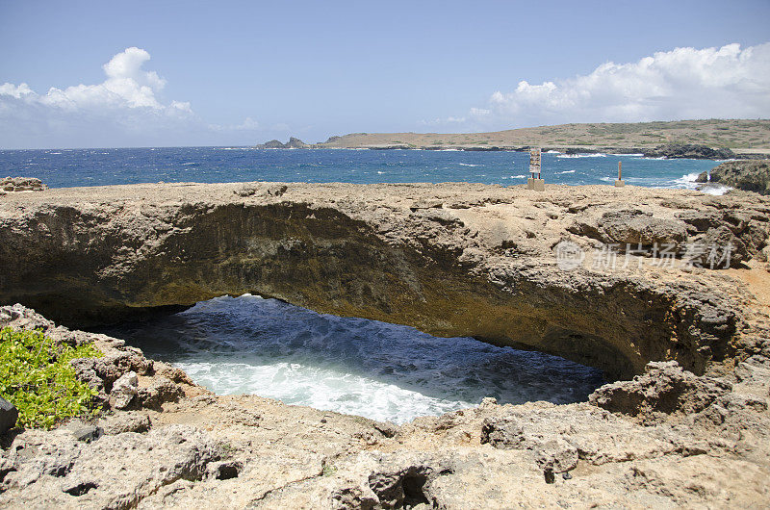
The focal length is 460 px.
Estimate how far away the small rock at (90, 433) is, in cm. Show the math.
Edge pixels: (76, 438), (101, 428)
Real size ≈ 26.8 cm
Size in the image = sqrt((101 - 76)^2 + (438 - 428)^2) = 27 px
Depth = focal length * real size / size in the image = 460 * 26.8 / 27 = 456.6 cm
